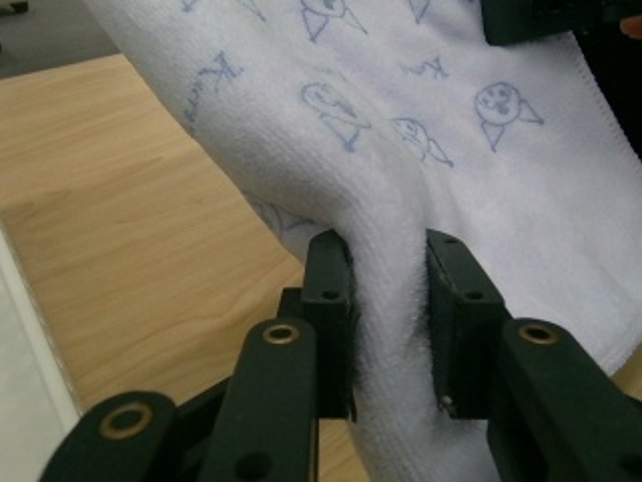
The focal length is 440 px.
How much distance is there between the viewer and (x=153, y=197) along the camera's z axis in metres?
0.33

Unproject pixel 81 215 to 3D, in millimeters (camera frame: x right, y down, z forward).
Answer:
(-170, -18, 314)

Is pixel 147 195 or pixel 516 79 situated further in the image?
pixel 147 195

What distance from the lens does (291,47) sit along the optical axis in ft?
0.39

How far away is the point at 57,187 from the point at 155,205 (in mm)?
77

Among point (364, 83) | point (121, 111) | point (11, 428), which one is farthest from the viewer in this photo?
point (121, 111)

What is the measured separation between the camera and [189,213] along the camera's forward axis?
32.3 cm

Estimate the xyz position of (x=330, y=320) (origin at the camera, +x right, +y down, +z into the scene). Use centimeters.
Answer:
(0.2, 1.4, 7.5)

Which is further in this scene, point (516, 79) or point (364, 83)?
point (516, 79)

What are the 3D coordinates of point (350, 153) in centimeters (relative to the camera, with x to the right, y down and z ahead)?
(0.6, -1.9, 9.2)

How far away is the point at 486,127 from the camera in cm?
16.5

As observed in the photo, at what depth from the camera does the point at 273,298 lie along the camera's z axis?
27.8 cm

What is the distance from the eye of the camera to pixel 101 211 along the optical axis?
0.32 meters

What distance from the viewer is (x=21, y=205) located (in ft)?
1.04

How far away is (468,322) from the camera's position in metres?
0.07

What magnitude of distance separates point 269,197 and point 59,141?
33.9cm

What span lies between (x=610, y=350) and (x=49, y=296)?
0.958ft

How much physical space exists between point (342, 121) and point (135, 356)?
208 mm

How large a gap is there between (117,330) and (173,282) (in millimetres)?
43

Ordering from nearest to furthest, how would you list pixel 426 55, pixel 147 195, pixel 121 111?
pixel 426 55
pixel 147 195
pixel 121 111

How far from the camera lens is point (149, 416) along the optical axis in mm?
57

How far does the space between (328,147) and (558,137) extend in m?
0.13

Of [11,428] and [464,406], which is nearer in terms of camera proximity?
[464,406]
